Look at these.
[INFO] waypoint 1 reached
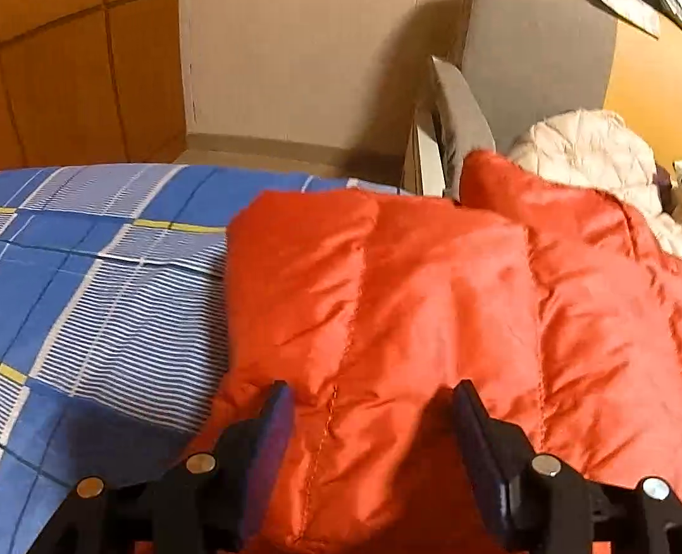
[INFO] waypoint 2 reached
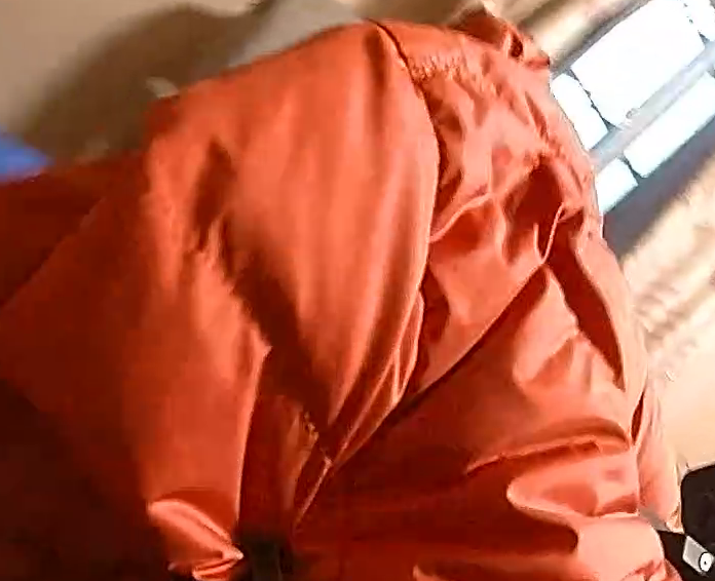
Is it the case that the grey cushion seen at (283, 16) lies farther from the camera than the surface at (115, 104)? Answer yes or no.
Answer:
No.
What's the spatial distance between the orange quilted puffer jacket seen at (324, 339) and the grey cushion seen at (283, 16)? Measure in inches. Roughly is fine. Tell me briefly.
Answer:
Just about 45 in.
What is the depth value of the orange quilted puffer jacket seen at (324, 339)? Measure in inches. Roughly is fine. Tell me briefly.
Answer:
It's roughly 4 in from the lens.
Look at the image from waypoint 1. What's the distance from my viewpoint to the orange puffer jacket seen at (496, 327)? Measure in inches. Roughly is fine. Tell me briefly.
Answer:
5 in.
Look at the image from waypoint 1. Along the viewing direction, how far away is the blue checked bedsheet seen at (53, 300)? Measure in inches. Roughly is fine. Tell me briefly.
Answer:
Its depth is about 9 in.
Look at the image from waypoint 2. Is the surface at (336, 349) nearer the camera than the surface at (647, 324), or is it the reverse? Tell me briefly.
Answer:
The surface at (336, 349) sits closer.
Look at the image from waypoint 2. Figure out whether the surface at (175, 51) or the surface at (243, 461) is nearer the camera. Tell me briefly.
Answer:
The surface at (243, 461) is in front.
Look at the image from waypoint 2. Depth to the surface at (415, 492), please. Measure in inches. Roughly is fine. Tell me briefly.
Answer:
Looks like 4 in.
